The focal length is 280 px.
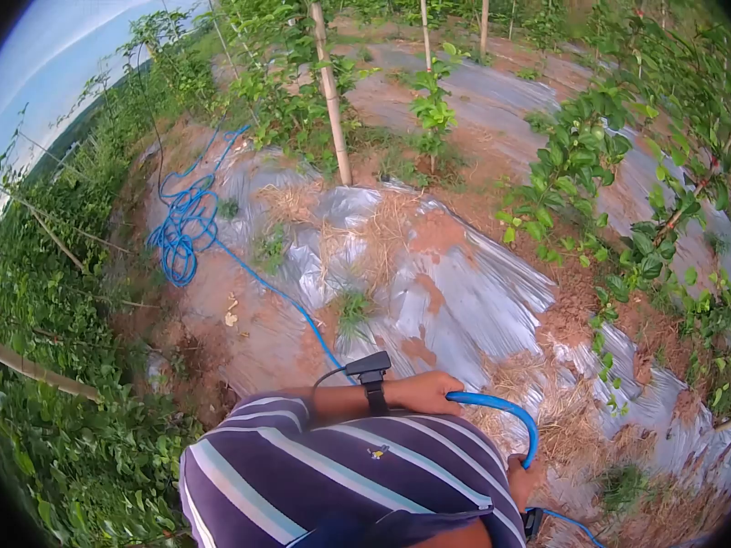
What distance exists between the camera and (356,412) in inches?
15.17

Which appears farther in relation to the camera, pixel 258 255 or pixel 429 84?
pixel 258 255

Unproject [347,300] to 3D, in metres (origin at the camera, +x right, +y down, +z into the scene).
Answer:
(-0.096, 0.140, 1.469)

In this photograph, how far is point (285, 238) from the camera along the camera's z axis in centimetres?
171.3

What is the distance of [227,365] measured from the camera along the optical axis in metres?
1.533

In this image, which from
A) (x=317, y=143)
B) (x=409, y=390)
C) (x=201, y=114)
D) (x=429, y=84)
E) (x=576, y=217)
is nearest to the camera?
(x=409, y=390)

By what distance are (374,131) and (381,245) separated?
36.46 inches

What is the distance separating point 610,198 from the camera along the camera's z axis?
1.256 m

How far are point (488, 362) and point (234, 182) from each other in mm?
2204

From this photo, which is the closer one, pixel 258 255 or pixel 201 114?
pixel 258 255

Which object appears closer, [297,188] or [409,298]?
[409,298]

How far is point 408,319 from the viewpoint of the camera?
137.8 centimetres

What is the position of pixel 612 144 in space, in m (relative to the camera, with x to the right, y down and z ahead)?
(0.906, -0.471, 0.649)

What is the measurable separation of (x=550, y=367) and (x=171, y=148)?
4.491 meters

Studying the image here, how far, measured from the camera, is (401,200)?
1.558m

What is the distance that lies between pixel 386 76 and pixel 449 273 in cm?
198.5

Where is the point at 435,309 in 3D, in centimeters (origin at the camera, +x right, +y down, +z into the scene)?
(34.7, 18.0, 136.5)

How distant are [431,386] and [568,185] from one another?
1.013 m

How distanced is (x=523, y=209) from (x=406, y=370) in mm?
917

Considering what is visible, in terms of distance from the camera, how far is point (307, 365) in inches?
57.03

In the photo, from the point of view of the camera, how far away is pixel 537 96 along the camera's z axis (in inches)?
72.54

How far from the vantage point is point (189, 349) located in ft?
5.224

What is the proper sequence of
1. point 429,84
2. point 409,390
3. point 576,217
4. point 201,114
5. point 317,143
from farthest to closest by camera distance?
point 201,114 → point 317,143 → point 576,217 → point 429,84 → point 409,390
